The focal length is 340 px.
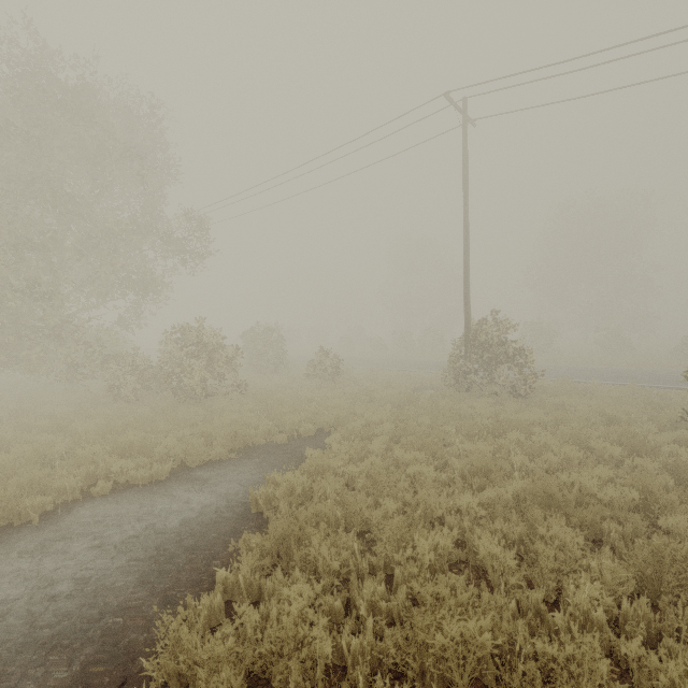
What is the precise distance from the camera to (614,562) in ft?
14.0

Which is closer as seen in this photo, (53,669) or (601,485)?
(53,669)

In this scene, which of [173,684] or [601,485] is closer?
[173,684]

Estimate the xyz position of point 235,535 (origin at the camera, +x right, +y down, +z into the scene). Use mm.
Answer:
(-1719, 3053, 5473)

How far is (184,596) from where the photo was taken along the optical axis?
4250 mm

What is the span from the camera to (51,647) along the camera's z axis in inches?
142

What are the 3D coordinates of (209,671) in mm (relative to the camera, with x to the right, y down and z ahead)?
(-1158, 2810, 2953)

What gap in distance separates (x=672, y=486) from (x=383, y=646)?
6.36 meters

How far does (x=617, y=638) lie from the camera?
11.7 ft

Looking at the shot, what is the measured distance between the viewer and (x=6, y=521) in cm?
591

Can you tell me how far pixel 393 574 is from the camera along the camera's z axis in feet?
14.9

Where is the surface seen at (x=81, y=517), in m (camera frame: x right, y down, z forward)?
(-4.69, 3.10, 6.14)

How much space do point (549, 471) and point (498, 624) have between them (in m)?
4.44

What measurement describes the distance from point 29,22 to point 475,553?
2320 cm

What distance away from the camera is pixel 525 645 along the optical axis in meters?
3.20

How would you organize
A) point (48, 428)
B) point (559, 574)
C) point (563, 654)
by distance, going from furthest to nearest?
point (48, 428)
point (559, 574)
point (563, 654)

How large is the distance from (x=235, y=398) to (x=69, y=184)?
36.9 ft

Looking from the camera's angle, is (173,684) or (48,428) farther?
(48,428)

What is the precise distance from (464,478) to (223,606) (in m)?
4.93

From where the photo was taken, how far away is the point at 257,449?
9.34 m

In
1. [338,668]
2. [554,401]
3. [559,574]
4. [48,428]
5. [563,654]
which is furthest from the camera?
[554,401]

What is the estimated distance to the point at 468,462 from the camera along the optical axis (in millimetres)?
7117
